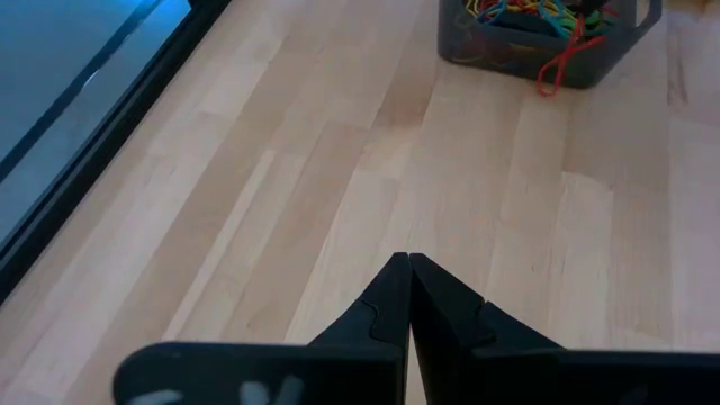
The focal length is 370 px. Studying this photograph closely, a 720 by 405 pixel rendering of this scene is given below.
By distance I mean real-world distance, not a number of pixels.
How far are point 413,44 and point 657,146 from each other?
0.273 metres

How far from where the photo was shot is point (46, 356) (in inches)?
11.22

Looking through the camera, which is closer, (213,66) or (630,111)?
(630,111)

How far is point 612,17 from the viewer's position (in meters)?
0.375

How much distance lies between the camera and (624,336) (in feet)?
0.907

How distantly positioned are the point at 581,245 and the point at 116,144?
45.2cm

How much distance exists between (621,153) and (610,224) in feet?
0.264

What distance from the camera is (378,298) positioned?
0.074 m

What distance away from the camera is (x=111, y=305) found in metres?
0.301

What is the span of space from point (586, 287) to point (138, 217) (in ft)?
1.300

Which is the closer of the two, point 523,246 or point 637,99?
point 523,246

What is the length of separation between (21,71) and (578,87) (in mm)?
2240

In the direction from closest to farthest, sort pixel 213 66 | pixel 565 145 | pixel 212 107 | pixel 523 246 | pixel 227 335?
pixel 227 335 < pixel 523 246 < pixel 565 145 < pixel 212 107 < pixel 213 66

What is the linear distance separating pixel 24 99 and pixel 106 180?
5.830 ft

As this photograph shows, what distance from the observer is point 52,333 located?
292mm

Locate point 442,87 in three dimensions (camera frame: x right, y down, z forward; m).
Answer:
(0.086, -0.129, 0.393)

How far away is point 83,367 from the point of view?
0.280 meters

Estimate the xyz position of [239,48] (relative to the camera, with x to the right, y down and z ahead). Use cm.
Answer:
(-14.7, -18.7, 43.0)

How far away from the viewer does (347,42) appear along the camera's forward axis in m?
0.428

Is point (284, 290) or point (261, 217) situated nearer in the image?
point (284, 290)

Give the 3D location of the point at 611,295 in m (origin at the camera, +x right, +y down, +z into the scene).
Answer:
(0.200, 0.072, 0.291)

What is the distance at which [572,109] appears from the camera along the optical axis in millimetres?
374

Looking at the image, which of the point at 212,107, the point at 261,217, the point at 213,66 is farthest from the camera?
the point at 213,66
